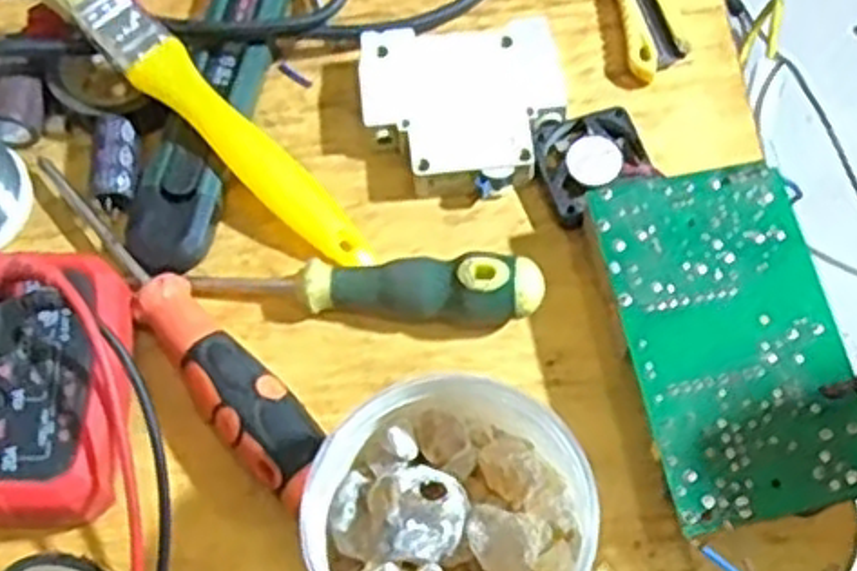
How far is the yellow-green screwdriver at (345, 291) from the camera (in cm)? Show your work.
Edges: (191, 288), (546, 288)
Actual span across the view ≈ 12.5 cm
Apparent span = 546 - 191 = 355 px
Focal length ≈ 1010 px
Distance = focal length × actual span / apparent span = 1010 × 12.5 / 355 = 35.6 cm
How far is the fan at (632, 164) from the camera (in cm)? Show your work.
Edges: (539, 183), (638, 134)
Actual span across the view ≈ 4.2 cm
Apparent span = √((638 - 539)² + (183 - 134)²) = 110 px
Distance = focal length × actual span / apparent span = 1010 × 4.2 / 110 = 38.6 cm
